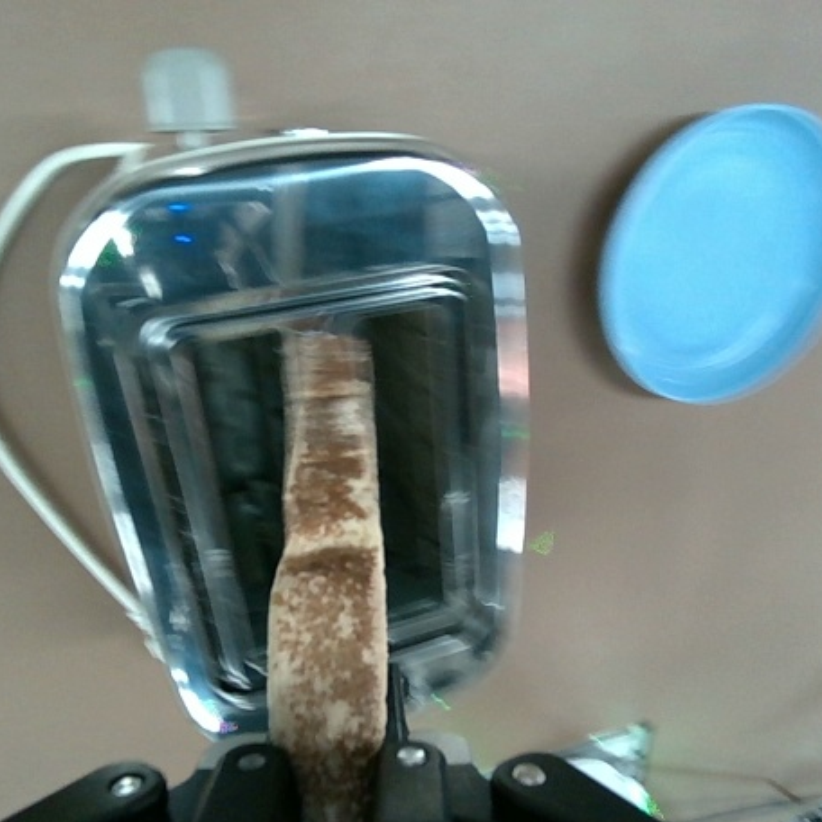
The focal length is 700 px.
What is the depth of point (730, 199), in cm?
46.3
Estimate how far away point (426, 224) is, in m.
0.23
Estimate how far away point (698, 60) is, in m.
0.42
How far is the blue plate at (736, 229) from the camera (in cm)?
43.9
